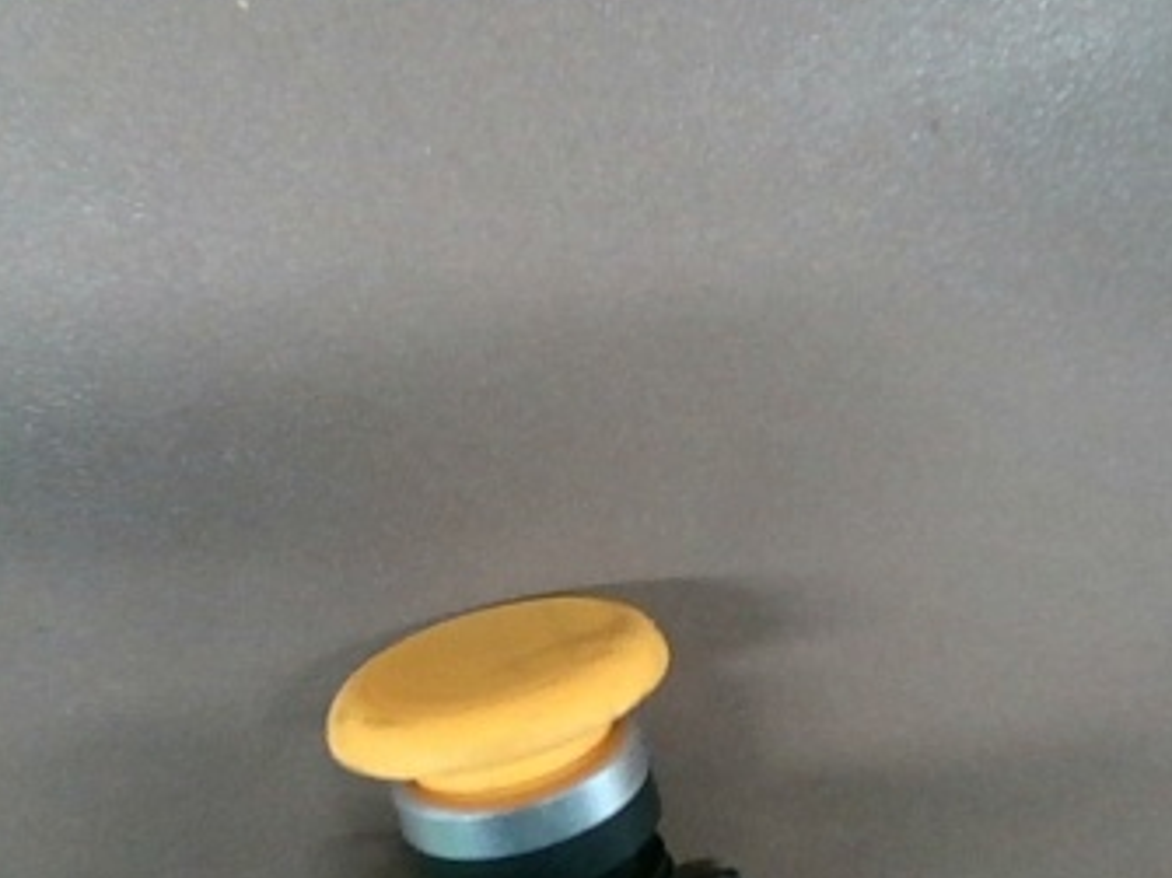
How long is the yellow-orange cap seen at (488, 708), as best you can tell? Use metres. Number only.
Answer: 0.038
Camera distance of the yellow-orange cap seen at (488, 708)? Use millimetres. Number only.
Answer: 144
